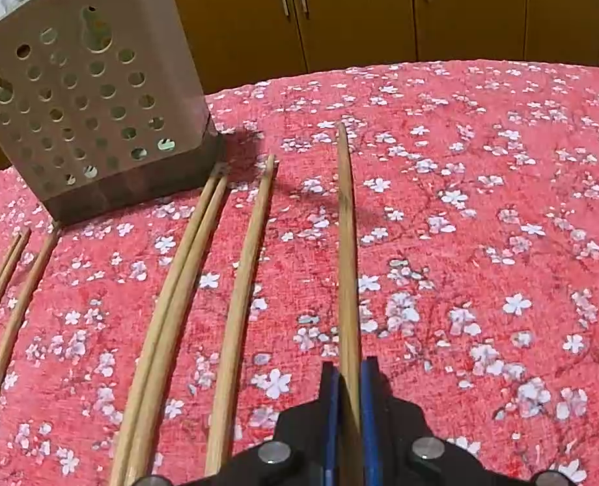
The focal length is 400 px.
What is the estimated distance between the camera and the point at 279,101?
0.292m

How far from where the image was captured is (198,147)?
0.220 meters

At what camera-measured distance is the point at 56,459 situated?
0.126 m

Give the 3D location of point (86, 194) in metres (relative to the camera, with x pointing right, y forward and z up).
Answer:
(-0.138, 0.231, 0.033)

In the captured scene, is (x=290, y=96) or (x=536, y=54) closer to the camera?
(x=290, y=96)

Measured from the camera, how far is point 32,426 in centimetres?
13.9

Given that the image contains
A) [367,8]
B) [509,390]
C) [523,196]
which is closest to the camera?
[509,390]

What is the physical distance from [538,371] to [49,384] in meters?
0.205

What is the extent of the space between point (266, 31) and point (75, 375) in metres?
1.277

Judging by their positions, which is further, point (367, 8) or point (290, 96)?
point (367, 8)

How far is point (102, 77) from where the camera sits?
0.584 ft

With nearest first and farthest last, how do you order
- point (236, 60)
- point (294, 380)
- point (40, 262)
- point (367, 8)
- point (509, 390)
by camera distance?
point (509, 390) < point (294, 380) < point (40, 262) < point (367, 8) < point (236, 60)

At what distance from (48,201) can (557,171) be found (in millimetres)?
314

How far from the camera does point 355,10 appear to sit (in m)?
1.139

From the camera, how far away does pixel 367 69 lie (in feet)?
1.010

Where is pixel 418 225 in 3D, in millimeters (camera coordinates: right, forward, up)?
(53, 173, 8)

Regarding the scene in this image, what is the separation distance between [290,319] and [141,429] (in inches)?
2.82

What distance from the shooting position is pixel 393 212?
0.599 feet

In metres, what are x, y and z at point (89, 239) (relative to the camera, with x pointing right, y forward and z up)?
(-0.131, 0.225, 0.004)

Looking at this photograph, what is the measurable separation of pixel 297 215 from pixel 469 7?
1.332 metres

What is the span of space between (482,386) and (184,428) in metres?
0.104

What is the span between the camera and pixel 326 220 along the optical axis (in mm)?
187

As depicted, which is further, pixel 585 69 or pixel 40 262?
pixel 585 69
